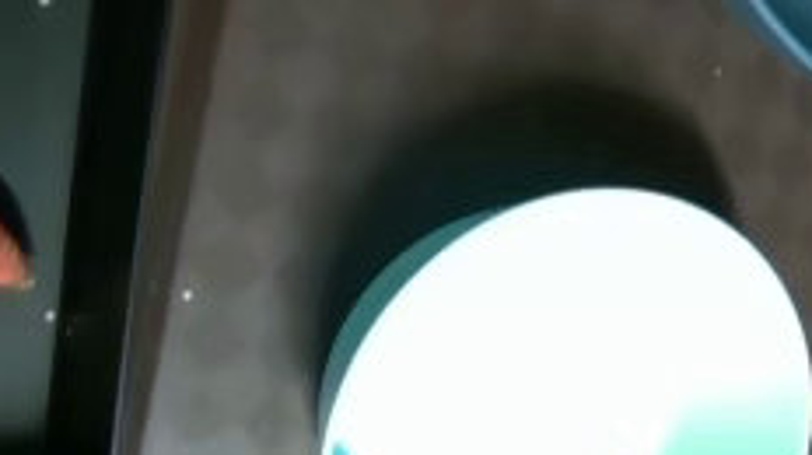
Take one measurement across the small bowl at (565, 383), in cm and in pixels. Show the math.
Actual size ≈ 11.5 cm
Opposite edges: (323, 449), (806, 449)
Size in the image = 806 − 323 = 483 px
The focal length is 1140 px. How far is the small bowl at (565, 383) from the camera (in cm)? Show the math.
Depth = focal length × actual size ÷ size in the image = 1140 × 11.5 ÷ 483 = 27.1 cm
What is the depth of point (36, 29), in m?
0.23
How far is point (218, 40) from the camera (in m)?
0.24
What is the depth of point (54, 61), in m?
0.23
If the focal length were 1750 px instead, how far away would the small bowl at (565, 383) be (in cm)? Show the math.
Depth = focal length × actual size ÷ size in the image = 1750 × 11.5 ÷ 483 = 41.7 cm
